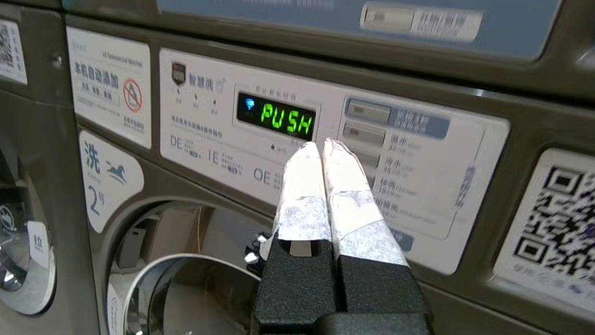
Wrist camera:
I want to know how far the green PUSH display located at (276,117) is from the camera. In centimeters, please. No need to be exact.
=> Estimated at 26 cm.
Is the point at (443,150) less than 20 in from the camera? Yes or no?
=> Yes
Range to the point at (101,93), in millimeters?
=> It's 389 mm away.
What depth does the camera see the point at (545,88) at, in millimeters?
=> The camera is 176 mm from the point at (545,88).
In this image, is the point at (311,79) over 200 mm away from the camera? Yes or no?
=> Yes
